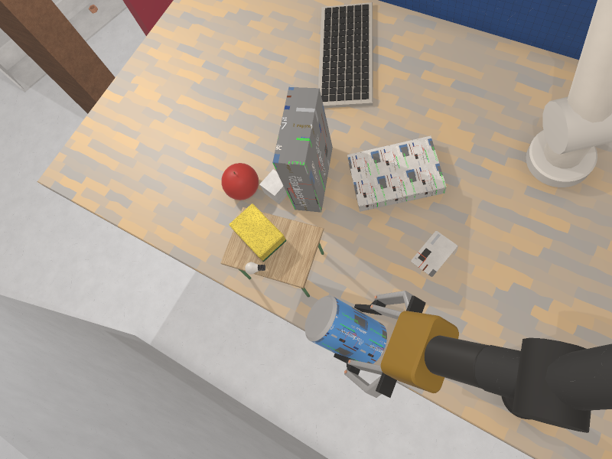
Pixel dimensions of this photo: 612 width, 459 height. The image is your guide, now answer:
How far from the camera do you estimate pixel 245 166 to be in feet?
3.49

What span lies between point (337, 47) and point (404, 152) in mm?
347

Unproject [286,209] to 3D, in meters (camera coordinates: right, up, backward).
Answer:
(-0.043, 0.043, -1.084)

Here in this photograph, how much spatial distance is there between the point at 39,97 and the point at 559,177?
2.49 meters

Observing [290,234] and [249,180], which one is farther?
[249,180]

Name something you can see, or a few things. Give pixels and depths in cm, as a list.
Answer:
- can (346, 330): 70.3 cm
- card (434, 253): 99.4 cm
- block (274, 187): 105.7 cm
- box (304, 149): 87.5 cm

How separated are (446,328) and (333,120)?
687mm

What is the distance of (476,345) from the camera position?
512 mm

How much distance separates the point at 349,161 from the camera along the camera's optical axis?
1068 millimetres

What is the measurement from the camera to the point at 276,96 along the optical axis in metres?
1.20

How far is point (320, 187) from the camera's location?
3.382ft

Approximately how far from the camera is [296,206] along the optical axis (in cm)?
106.2

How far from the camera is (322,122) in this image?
0.98 meters

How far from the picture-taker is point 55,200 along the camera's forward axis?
2262 millimetres

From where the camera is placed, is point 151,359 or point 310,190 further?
point 151,359

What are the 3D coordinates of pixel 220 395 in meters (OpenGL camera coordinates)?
(-0.299, -0.583, -1.704)

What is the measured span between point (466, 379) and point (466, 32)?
941 mm

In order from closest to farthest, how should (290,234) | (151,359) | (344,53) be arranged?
(290,234), (344,53), (151,359)
